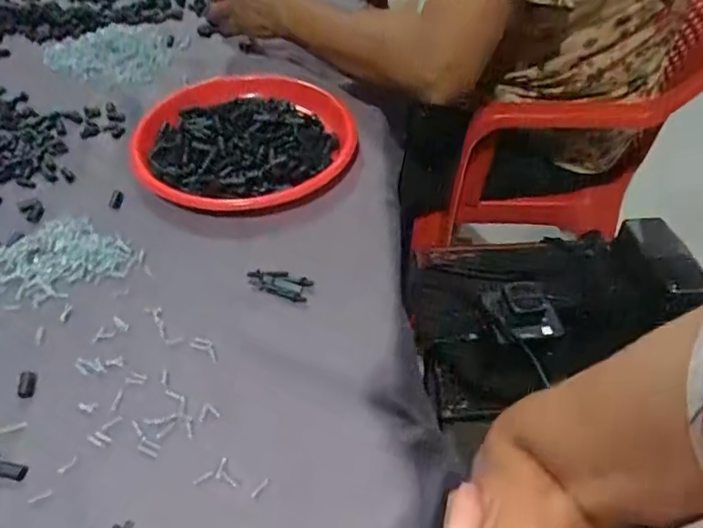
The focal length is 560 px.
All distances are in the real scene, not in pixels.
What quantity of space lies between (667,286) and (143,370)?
21.11 inches

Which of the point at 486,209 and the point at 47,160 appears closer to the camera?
the point at 47,160

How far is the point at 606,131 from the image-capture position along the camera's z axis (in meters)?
0.668

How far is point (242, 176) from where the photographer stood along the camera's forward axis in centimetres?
53.1

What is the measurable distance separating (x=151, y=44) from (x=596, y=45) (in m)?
0.539

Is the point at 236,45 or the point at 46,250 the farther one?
the point at 236,45

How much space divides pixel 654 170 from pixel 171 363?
700mm

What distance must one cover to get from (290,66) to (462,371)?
0.412 metres

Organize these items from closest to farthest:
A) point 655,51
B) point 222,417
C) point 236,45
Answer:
point 222,417 < point 655,51 < point 236,45

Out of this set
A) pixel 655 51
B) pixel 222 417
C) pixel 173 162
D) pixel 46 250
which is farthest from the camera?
pixel 655 51

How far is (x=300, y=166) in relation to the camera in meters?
0.556

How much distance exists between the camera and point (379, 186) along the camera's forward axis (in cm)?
64.2

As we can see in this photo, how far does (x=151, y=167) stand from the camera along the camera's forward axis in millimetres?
541

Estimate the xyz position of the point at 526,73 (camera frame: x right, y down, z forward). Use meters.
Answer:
(0.208, -0.226, 0.666)

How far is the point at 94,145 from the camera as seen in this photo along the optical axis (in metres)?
0.596

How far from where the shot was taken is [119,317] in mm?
445

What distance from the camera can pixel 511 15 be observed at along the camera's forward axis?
1.842ft

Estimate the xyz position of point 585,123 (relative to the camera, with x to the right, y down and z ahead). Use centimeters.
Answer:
(26.7, -16.1, 64.0)

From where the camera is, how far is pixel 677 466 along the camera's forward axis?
21.7 centimetres

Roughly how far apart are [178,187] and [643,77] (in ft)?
1.805

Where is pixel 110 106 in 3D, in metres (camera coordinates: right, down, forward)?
(-0.273, -0.178, 0.635)

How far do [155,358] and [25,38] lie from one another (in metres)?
0.557
